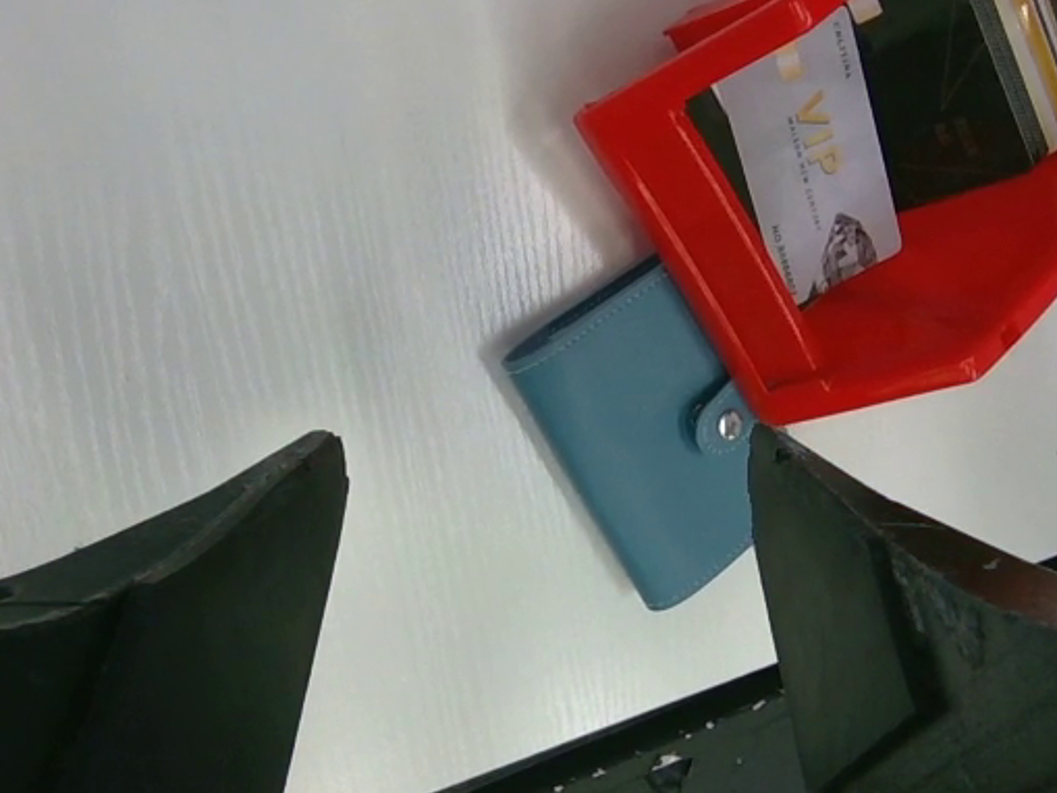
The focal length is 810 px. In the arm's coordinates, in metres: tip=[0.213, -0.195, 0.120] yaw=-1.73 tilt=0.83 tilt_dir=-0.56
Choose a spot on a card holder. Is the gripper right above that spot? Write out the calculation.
Card holder: pixel (640, 412)
Spot straight below the gripper: (411, 371)
Offset right in the picture ≈ 0.070 m
Offset up in the picture ≈ -0.016 m
Picture right, in the arm's axes = (cos(yaw), sin(yaw)) = (cos(-1.73), sin(-1.73)) = (-0.159, -0.987)
Picture up, in the arm's axes = (-sin(yaw), cos(yaw)) = (0.987, -0.159)
Move = offset right × picture right + offset up × picture up = 0.070 × (-0.159, -0.987) + (-0.016) × (0.987, -0.159) = (-0.027, -0.067) m
Goal = tip + move = (0.213, -0.195) + (-0.027, -0.067) = (0.186, -0.262) m
Length of the move = √((-0.027)² + (-0.067)²) = 0.072 m
Lined up (within 0.02 m)? 0.072 ≥ 0.02, so no
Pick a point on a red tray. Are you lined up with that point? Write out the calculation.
Red tray: pixel (927, 322)
Spot straight below the gripper: (411, 371)
Offset right in the picture ≈ 0.146 m
Offset up in the picture ≈ 0.013 m
Picture right, in the arm's axes = (cos(yaw), sin(yaw)) = (cos(-1.73), sin(-1.73)) = (-0.159, -0.987)
Picture up, in the arm's axes = (-sin(yaw), cos(yaw)) = (0.987, -0.159)
Move = offset right × picture right + offset up × picture up = 0.146 × (-0.159, -0.987) + 0.013 × (0.987, -0.159) = (-0.010, -0.146) m
Goal = tip + move = (0.213, -0.195) + (-0.010, -0.146) = (0.203, -0.341) m
Length of the move = √((-0.010)² + (-0.146)²) = 0.146 m
Lined up (within 0.02 m)? 0.146 ≥ 0.02, so no
